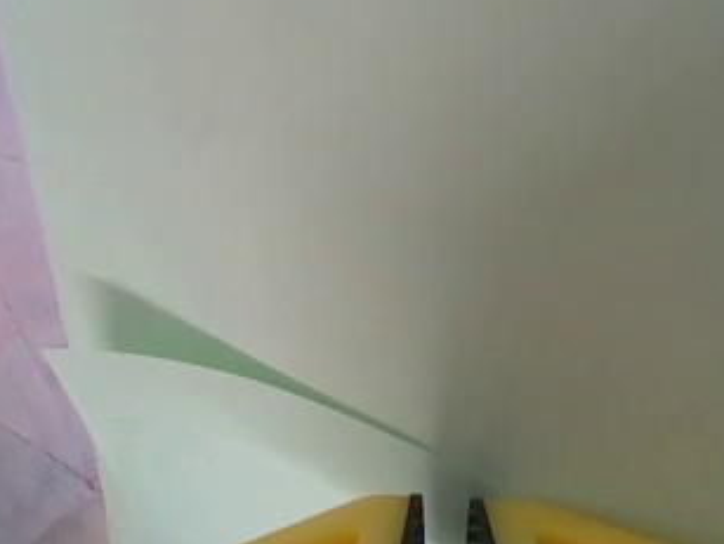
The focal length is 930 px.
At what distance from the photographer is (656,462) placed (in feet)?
0.251

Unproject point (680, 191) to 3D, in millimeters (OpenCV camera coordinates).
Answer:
(23, -6, 66)

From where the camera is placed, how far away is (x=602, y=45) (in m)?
0.066

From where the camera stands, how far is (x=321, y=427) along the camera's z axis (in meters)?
0.101

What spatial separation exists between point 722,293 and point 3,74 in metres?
0.095

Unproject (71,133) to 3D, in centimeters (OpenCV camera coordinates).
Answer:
(-3.3, -1.6, 10.7)

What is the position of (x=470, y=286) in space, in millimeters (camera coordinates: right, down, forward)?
(10, 1, 81)

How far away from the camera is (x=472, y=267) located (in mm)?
80

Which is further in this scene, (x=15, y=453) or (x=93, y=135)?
(x=15, y=453)

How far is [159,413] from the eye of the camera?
11.9 cm

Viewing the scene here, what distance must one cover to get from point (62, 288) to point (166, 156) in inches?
1.35

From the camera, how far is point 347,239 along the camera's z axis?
0.088 meters

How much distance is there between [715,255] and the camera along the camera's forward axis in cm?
6.7

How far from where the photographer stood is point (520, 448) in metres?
0.085

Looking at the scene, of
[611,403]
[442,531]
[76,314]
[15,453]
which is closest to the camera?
[611,403]

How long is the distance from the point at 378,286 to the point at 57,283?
56 mm

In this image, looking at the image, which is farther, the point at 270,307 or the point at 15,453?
the point at 15,453

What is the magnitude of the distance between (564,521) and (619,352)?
0.018 meters

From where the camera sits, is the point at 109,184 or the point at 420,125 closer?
the point at 420,125

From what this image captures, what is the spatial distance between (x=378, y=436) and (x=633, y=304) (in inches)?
1.36

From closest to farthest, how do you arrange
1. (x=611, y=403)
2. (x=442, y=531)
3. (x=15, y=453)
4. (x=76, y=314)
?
(x=611, y=403) < (x=442, y=531) < (x=76, y=314) < (x=15, y=453)

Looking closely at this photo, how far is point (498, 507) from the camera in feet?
0.284
